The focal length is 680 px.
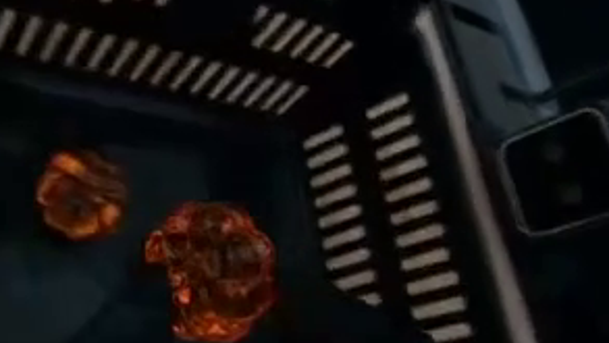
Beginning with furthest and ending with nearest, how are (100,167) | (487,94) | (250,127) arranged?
(487,94), (250,127), (100,167)

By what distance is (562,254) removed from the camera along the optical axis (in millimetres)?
293

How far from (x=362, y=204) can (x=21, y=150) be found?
0.101m

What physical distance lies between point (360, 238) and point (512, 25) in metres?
0.202

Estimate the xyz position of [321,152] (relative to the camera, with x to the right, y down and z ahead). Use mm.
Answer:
(4, -6, 224)

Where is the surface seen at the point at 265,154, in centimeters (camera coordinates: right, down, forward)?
(-1.4, -0.5, 22.2)

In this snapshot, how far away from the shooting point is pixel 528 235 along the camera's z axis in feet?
0.962

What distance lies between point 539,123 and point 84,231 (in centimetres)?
21.2

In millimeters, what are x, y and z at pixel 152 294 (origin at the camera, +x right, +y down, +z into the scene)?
(-21, 17, 89)

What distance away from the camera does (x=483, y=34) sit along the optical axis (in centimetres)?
34.9

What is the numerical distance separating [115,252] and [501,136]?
0.197m

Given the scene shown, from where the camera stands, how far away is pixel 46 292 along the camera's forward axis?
0.156 metres

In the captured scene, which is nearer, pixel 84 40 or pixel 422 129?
pixel 84 40

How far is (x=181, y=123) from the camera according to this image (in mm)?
204

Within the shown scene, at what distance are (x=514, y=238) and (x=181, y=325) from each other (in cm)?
21.4

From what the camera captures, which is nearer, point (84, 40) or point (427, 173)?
point (84, 40)

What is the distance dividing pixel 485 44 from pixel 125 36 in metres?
0.216

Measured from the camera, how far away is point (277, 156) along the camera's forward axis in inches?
8.87

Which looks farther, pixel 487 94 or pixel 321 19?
pixel 487 94

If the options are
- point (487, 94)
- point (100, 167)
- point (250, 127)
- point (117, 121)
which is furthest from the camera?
point (487, 94)

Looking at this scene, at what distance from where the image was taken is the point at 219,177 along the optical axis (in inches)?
8.14

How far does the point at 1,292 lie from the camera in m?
0.149

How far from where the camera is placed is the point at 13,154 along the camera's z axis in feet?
0.538
